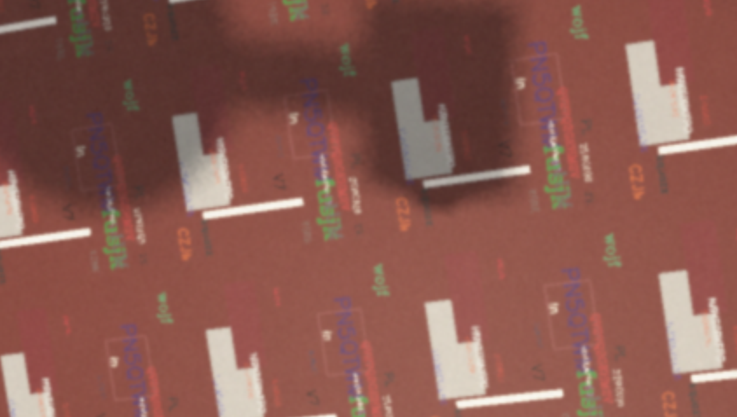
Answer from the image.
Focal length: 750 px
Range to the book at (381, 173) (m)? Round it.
About 0.17 meters
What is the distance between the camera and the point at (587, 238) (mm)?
About 176 millimeters
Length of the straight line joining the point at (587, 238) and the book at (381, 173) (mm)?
About 47 millimeters
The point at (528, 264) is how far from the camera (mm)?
About 176 millimeters
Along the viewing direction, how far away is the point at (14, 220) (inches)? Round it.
About 7 inches
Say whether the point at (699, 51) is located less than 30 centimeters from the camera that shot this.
Yes
